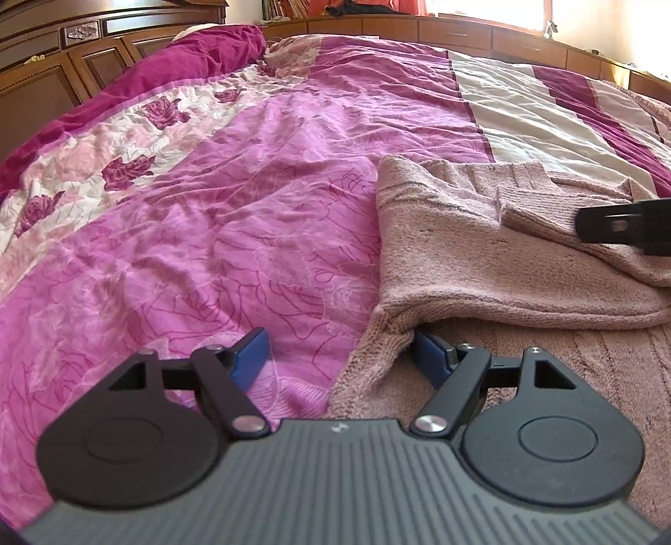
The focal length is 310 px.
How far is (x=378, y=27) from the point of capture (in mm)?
1671

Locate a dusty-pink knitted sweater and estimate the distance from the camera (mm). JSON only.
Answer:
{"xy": [482, 260], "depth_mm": 167}

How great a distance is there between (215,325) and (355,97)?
546 mm

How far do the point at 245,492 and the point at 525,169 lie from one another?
339mm

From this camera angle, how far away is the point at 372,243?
21.1 centimetres

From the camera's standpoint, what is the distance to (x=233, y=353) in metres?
0.102

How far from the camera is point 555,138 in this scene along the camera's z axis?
357 mm

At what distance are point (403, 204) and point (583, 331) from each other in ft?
0.469

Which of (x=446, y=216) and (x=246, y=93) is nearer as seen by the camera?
(x=446, y=216)

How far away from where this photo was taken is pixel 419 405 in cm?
11.6

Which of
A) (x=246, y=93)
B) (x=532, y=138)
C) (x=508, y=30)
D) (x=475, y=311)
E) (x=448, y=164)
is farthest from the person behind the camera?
(x=508, y=30)

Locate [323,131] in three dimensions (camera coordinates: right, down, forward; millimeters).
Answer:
(-21, -161, 375)

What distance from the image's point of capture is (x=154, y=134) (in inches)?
18.32

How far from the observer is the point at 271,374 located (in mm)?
131

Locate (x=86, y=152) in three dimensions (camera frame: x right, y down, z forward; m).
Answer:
(-0.404, -0.168, 0.351)

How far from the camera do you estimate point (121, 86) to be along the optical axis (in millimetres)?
459

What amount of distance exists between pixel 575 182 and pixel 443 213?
0.684 ft

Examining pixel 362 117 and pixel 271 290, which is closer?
pixel 271 290
